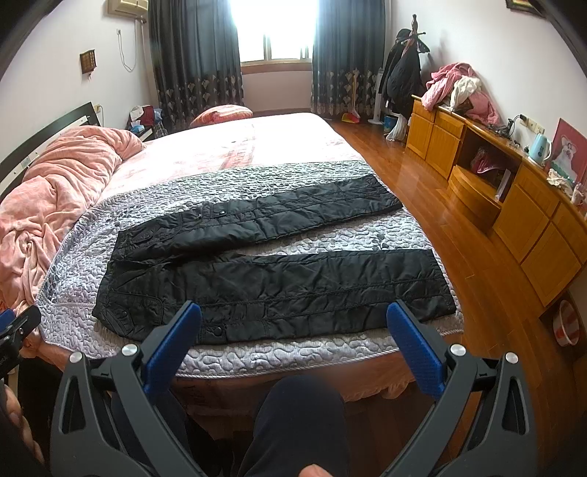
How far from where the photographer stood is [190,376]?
318 millimetres

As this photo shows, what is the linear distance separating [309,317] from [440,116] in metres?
2.12

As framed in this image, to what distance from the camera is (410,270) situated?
42.9cm

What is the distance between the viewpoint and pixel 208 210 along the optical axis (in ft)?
1.91

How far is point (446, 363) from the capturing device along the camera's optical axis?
0.07 metres

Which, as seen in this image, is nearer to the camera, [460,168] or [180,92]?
[460,168]

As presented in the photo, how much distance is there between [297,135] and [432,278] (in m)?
1.07

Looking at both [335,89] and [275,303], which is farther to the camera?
[335,89]

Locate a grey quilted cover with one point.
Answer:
[235,352]

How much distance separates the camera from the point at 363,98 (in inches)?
114.22

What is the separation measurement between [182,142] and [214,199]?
860mm

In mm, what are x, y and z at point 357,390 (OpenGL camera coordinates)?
(144, -342, -418)

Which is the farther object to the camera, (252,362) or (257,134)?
(257,134)

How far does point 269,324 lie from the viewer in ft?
1.22

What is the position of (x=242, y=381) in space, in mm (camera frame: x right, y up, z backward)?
(-92, -245, -330)

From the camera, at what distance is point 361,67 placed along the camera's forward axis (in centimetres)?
257.0

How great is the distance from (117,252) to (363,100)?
3.68 meters

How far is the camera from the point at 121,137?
3.533 feet

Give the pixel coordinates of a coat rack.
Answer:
(414, 25)
